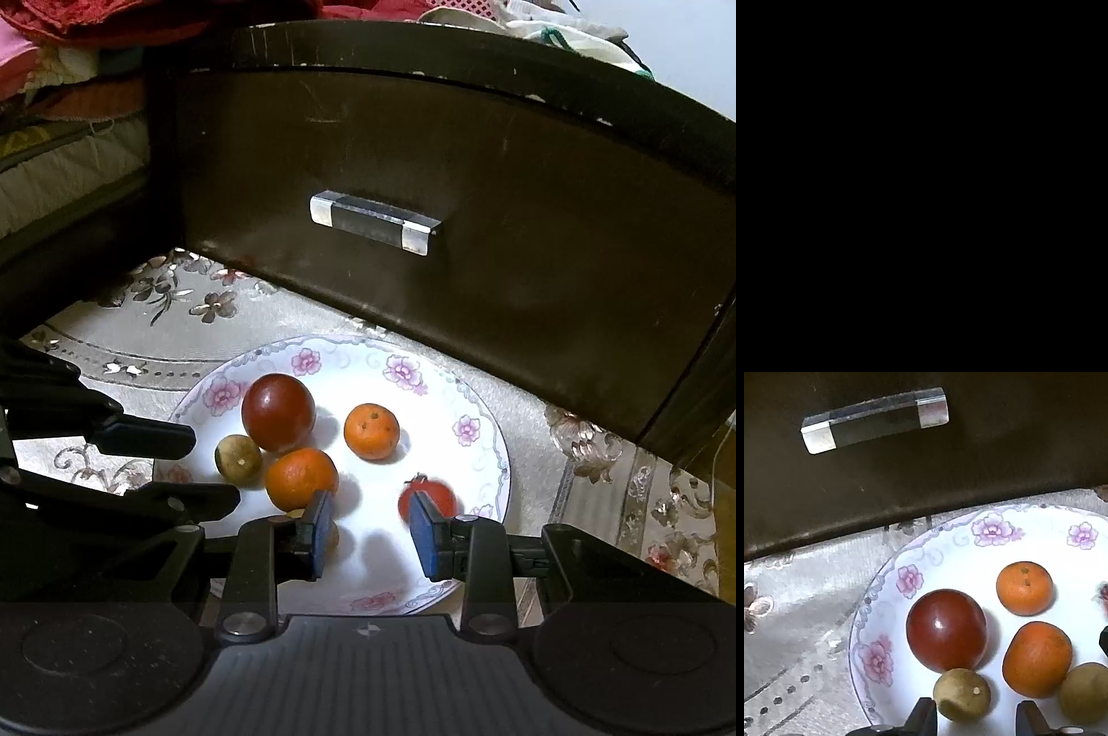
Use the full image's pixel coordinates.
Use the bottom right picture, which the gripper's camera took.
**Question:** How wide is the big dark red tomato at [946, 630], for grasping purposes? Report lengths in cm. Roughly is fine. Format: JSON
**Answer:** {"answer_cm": 4}

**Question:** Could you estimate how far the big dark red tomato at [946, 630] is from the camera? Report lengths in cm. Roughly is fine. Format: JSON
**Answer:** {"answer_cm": 19}

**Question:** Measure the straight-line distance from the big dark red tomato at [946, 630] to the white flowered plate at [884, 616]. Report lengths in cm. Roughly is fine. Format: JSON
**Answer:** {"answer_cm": 5}

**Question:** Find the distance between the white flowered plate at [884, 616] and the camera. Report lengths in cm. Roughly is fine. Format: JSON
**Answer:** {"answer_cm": 22}

